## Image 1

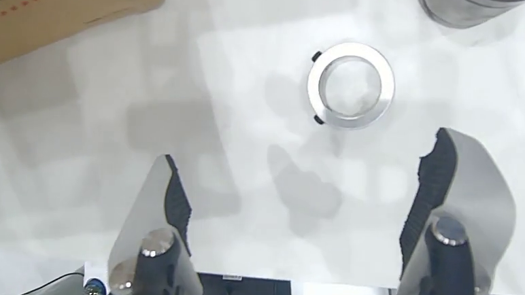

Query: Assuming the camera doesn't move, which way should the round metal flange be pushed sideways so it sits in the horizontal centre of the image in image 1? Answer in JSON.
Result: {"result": "left"}
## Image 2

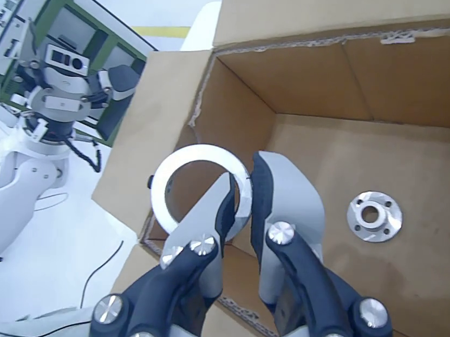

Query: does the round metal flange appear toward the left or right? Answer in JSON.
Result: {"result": "right"}
